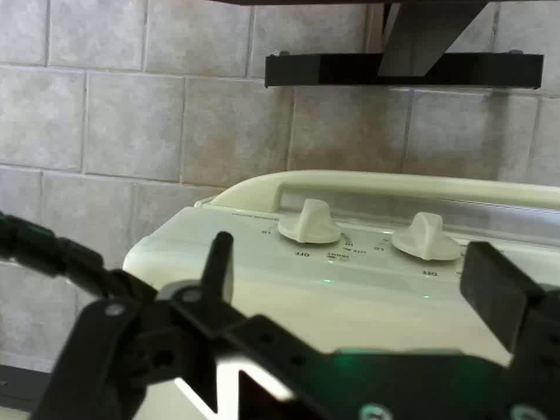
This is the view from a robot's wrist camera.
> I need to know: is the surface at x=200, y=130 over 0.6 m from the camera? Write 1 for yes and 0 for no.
1
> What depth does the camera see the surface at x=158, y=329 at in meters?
The camera sees the surface at x=158, y=329 at a depth of 0.110 m.
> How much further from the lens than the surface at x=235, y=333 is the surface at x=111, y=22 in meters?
The front-to-back separation from the surface at x=235, y=333 back to the surface at x=111, y=22 is 0.990 m.
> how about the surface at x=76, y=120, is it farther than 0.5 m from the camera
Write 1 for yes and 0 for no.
1
